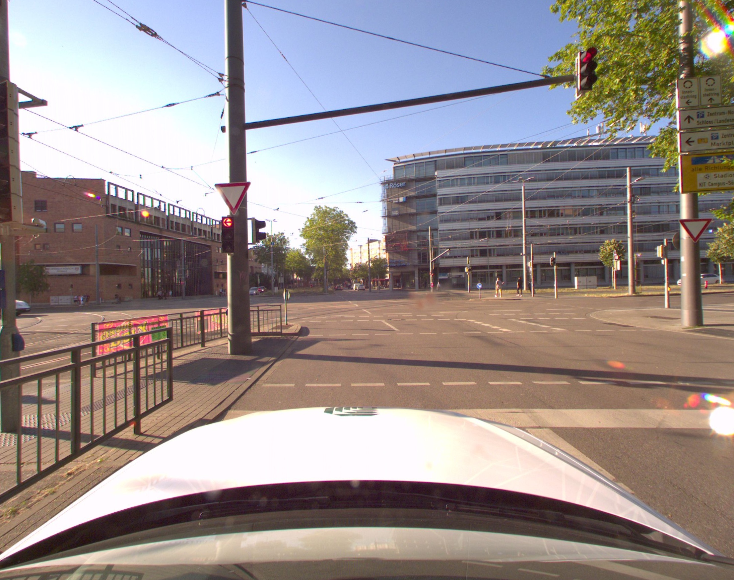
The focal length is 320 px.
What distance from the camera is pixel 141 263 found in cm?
5881

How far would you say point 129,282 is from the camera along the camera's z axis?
2189 inches

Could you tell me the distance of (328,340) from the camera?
8969 millimetres

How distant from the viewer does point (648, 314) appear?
47.1 feet

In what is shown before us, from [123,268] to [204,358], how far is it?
6479cm

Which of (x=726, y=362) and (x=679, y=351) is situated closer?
(x=726, y=362)

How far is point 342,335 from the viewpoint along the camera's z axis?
32.3ft

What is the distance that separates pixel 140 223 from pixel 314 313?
190 ft

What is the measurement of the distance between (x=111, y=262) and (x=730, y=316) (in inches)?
2711

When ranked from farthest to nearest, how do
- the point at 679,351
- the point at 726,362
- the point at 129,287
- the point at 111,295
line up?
the point at 129,287, the point at 111,295, the point at 679,351, the point at 726,362

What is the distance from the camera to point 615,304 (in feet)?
66.7

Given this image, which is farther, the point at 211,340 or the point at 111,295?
the point at 111,295

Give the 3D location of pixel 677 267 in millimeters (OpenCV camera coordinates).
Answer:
(54571, -4024, 61037)

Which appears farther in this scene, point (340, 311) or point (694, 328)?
point (340, 311)

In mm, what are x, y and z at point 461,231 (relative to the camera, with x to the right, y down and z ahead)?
(16956, -10629, 60359)

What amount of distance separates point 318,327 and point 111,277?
57.4 metres

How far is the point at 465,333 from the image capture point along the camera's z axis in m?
10.2

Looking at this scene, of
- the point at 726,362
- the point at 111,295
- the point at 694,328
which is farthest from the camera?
the point at 111,295

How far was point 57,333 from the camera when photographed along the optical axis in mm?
12311

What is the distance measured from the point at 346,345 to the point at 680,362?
6653mm

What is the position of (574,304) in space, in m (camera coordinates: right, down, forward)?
(12.47, 0.87, 20.56)

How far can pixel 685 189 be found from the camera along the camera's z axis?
10693mm

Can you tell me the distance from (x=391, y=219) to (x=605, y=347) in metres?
58.7
